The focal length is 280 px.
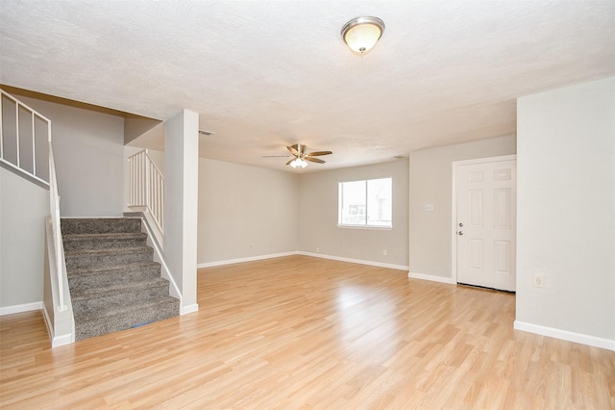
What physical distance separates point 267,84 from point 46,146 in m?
4.18

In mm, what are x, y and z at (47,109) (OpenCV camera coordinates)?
(-4281, -1575, 4637)

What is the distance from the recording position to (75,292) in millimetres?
3131

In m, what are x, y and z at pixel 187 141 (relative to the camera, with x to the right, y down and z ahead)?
(-1.49, -0.78, 3.50)

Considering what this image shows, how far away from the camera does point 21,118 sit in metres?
4.28

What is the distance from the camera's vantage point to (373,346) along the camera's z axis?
2.64 m

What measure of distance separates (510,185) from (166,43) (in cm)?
493

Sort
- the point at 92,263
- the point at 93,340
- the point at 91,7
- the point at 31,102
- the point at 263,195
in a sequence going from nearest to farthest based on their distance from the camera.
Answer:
the point at 91,7
the point at 93,340
the point at 92,263
the point at 31,102
the point at 263,195

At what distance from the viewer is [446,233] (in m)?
5.12

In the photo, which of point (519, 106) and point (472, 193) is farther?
point (472, 193)

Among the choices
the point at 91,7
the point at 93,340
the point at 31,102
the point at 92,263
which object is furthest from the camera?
the point at 31,102

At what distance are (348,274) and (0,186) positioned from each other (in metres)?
5.41

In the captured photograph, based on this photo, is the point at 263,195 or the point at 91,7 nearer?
the point at 91,7

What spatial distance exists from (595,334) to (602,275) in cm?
56

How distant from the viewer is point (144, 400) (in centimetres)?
186

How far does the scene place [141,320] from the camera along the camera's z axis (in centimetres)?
313

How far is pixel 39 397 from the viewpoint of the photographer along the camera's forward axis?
1896 millimetres

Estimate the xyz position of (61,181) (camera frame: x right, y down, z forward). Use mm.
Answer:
(-4108, -392, 4691)

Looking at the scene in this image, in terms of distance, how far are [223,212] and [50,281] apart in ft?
13.2

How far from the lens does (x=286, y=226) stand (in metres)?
8.31

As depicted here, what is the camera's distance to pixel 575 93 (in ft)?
9.15

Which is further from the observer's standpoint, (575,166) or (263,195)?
(263,195)

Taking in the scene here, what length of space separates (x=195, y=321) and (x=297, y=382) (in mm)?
1668
